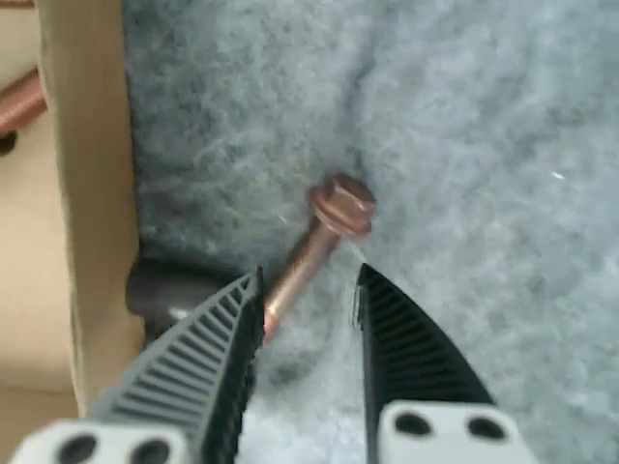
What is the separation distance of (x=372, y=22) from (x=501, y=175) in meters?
0.06

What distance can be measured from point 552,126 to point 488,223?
0.03 meters

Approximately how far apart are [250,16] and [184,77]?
0.03 m

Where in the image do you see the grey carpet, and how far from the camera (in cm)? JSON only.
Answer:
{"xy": [463, 145], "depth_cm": 12.3}

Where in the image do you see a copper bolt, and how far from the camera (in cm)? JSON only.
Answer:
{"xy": [325, 237], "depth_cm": 13.2}

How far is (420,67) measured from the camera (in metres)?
0.12

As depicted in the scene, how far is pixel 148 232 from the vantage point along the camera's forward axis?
0.14m

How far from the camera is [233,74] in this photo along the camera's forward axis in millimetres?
122

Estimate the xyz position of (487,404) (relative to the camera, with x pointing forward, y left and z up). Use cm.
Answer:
(8.0, -3.4, -3.2)

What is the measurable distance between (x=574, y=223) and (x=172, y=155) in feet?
0.40

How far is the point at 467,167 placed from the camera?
0.12 meters

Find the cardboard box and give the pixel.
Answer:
[92,193]

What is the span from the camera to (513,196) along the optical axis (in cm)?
12.6

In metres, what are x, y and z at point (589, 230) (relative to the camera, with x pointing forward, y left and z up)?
(0.129, -0.084, 0.000)

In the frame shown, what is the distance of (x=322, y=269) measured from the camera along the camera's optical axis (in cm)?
14.0

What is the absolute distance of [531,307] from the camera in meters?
0.14

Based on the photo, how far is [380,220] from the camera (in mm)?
133
